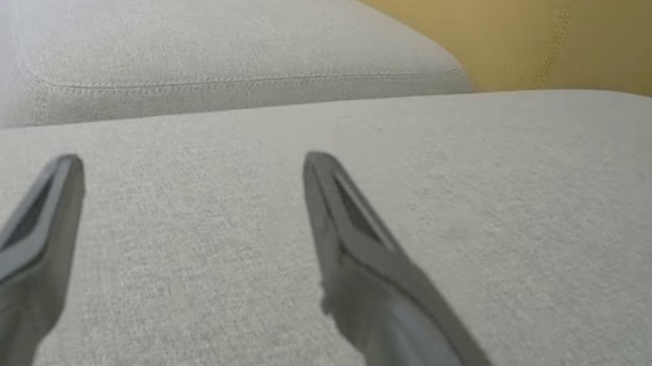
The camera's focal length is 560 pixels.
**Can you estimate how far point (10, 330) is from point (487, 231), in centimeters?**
25.5

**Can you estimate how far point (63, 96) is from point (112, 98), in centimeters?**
4.6

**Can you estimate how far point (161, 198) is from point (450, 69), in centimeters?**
53.7

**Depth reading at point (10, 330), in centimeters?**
6.4

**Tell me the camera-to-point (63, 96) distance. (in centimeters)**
47.6

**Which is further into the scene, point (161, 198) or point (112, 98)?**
point (112, 98)

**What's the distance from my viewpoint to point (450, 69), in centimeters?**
72.6

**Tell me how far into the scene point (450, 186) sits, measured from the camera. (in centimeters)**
32.6

